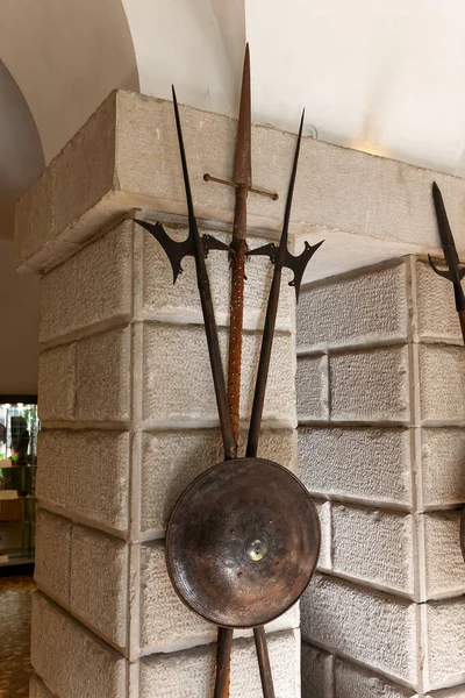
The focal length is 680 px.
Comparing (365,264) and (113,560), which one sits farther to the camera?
(365,264)

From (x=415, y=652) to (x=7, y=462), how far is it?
499 centimetres

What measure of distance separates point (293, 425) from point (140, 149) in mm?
725

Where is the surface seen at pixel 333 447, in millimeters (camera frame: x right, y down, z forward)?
(317, 310, 2145)

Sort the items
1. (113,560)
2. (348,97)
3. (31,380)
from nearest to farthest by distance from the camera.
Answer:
(113,560) < (348,97) < (31,380)

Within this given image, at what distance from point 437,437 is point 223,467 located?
0.75 metres

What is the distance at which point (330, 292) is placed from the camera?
2195mm

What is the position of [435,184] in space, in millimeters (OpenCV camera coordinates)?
(567, -460, 1902)

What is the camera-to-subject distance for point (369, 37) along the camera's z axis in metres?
1.72

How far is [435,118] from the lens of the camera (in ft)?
6.32

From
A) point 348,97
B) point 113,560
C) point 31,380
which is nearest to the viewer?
point 113,560

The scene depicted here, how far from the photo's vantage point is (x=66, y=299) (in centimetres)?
186

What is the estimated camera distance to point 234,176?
4.98 ft

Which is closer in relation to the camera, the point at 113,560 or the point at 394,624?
the point at 113,560

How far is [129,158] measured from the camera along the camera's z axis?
1.42 metres

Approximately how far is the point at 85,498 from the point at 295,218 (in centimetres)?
84

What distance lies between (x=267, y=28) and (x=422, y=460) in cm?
117

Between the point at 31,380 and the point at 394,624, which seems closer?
the point at 394,624

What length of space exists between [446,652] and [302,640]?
54 cm

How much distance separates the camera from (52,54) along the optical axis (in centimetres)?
188

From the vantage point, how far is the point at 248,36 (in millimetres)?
1591

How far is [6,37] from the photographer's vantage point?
1.97 meters

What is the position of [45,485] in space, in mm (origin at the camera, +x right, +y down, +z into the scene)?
(-533, 390, 1944)
